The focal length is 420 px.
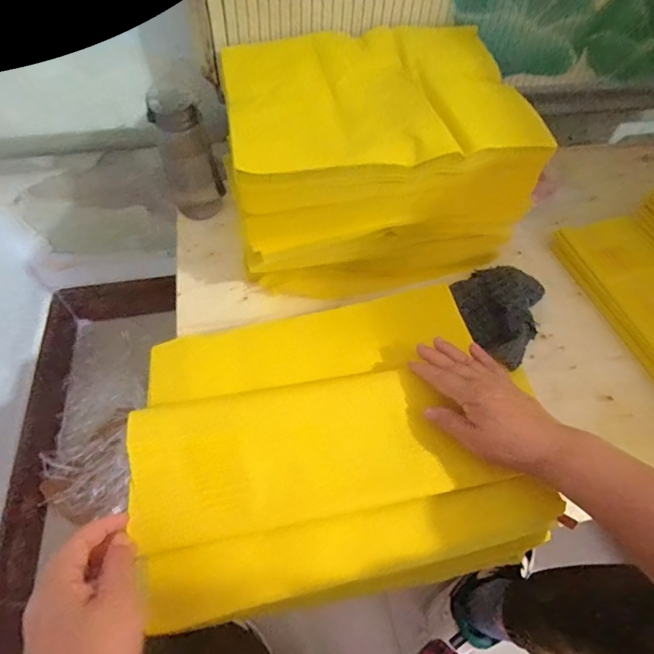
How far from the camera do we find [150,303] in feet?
3.395

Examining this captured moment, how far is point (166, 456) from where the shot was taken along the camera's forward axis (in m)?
0.381

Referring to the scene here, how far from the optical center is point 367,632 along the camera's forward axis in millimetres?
674

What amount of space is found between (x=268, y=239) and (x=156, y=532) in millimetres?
336

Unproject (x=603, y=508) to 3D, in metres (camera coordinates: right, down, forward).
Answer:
(0.202, 0.132, 0.305)

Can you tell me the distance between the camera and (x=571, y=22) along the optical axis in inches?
25.30

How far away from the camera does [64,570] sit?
26.8 centimetres

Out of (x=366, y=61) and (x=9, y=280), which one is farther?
(x=9, y=280)

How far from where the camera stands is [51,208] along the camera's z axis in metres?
0.805

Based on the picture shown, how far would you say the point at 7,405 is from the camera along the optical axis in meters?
0.736

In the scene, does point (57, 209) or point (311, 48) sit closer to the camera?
point (311, 48)

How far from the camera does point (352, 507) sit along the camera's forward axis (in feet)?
1.211

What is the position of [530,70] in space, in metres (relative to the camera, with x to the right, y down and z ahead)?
(0.349, -0.439, 0.714)

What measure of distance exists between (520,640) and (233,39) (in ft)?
3.024

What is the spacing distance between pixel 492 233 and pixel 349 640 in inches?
25.94

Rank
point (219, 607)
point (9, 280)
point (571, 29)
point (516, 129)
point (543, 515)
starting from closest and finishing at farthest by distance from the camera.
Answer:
1. point (219, 607)
2. point (543, 515)
3. point (516, 129)
4. point (571, 29)
5. point (9, 280)

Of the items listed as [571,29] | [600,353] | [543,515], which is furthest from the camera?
[571,29]

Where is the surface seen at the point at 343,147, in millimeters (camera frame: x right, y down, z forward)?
(17, -191, 444)

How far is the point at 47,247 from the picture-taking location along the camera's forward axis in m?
0.860

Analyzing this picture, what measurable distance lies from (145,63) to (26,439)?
679 millimetres

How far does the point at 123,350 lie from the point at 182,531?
0.736m

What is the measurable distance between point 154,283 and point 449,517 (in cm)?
85.8
